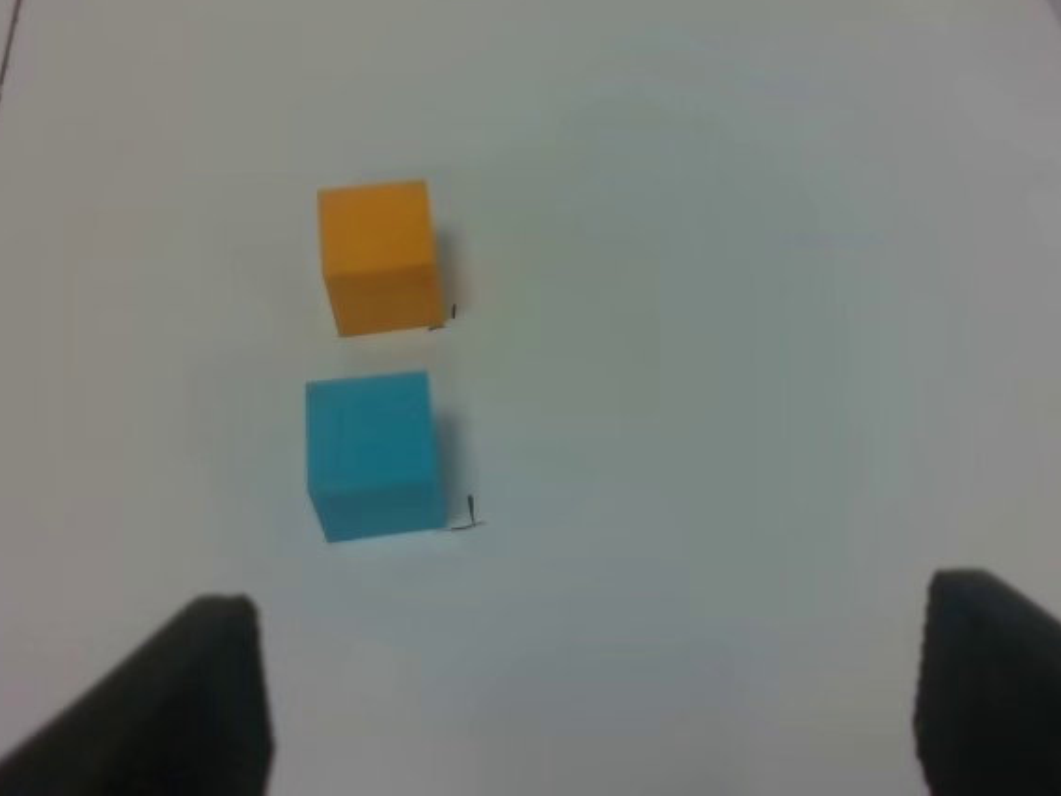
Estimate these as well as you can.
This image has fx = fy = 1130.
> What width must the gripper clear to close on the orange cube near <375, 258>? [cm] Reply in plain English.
Maybe 4.1 cm.
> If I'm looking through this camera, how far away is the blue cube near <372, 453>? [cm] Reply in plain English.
About 35.9 cm.
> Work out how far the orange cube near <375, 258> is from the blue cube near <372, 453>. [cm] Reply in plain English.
Just about 7.9 cm.
